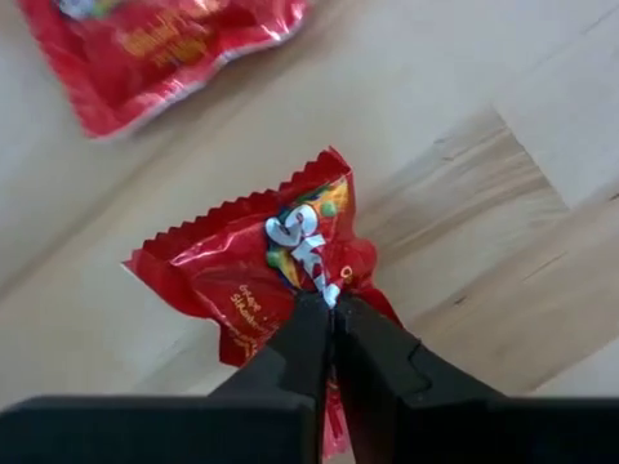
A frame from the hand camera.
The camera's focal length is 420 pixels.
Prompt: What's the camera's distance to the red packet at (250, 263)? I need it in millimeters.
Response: approximately 106 mm

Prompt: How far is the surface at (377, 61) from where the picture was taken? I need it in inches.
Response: approximately 5.2 in

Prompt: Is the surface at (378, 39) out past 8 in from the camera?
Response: no

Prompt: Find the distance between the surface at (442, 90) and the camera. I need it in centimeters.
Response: approximately 13.1 cm

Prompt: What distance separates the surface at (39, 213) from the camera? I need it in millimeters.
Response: approximately 145 mm

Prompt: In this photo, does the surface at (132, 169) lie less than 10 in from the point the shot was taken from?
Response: yes

